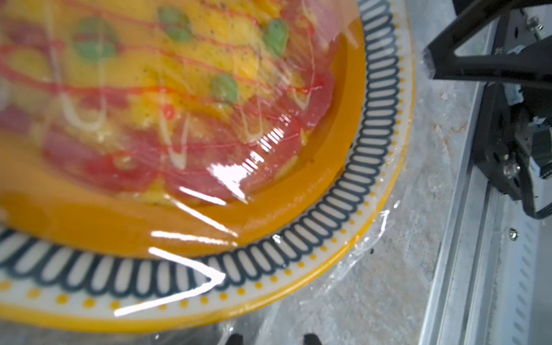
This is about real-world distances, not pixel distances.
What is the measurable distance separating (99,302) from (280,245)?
0.054m

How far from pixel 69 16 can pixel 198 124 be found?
0.142 feet

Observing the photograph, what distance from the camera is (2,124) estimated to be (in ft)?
0.217

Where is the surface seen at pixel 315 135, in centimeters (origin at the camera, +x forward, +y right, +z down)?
(11.5, 1.7, -1.4)

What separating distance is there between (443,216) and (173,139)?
0.185 m

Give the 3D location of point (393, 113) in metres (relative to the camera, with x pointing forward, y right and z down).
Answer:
(0.125, 0.055, -0.025)

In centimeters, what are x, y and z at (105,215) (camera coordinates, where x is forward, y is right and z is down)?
(7.0, -4.6, 1.1)

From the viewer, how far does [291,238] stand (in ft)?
0.309

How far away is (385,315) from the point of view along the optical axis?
144 millimetres

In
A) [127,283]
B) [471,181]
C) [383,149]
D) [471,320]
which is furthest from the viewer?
[471,181]

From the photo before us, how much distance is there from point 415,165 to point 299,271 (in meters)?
0.131

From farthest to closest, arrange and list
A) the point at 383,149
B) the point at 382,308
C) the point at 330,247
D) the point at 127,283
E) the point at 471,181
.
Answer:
the point at 471,181, the point at 382,308, the point at 383,149, the point at 330,247, the point at 127,283

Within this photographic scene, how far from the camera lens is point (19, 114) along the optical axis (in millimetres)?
68

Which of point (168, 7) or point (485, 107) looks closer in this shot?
point (168, 7)

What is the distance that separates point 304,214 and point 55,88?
85 millimetres

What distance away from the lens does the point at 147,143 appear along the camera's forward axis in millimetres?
81

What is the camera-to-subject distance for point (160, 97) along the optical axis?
0.280ft

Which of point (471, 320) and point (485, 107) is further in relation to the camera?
point (485, 107)

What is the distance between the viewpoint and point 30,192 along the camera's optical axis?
6.4cm

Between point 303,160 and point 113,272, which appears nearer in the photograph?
point 113,272

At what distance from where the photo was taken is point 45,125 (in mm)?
70

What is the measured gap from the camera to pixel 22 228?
61 millimetres

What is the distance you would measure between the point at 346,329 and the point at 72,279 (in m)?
0.121
